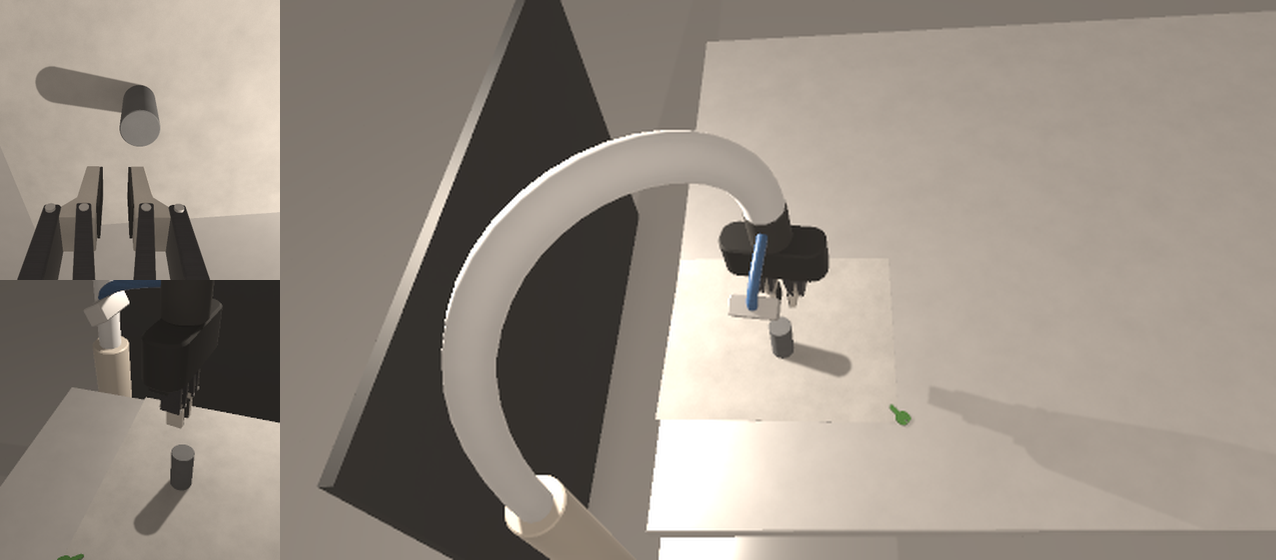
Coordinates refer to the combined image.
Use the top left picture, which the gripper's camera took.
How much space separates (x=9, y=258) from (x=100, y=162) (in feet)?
0.835

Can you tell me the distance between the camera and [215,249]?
41.2 cm

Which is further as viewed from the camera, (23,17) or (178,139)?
(178,139)

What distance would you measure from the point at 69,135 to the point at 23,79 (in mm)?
82

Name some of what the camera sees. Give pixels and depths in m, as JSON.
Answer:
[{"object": "cylinder", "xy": [139, 116], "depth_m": 0.225}]

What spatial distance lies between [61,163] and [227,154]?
0.209 metres

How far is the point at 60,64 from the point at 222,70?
0.171 m

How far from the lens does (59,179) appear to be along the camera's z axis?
1.134ft

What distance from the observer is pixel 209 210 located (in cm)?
37.4

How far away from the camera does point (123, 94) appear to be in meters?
0.291

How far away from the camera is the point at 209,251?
41.5 cm

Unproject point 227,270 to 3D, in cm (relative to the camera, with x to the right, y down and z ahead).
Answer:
(14.3, 21.3, 43.7)

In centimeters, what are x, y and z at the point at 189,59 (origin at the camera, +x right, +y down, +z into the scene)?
(5.0, -8.3, 27.4)

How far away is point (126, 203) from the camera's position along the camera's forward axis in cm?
36.7

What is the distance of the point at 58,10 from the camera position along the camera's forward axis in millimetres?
249

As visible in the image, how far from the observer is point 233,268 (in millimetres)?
435
